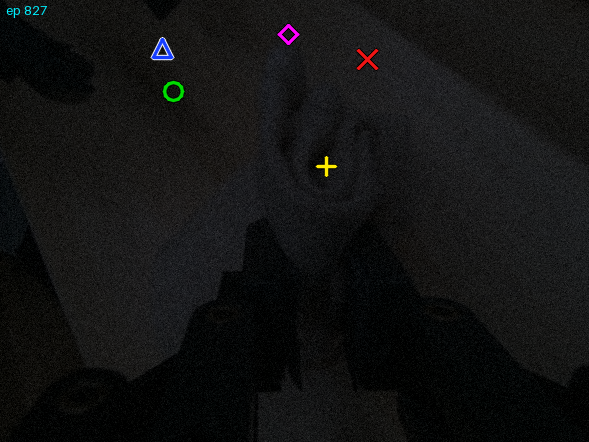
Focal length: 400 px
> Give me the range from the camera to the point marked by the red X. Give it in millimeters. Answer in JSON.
{"value_mm": 158}
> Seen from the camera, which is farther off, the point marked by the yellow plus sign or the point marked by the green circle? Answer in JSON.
{"value": "point marked by the green circle"}
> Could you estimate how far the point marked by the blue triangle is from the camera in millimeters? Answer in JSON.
{"value_mm": 192}
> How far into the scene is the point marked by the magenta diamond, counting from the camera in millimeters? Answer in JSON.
{"value_mm": 173}
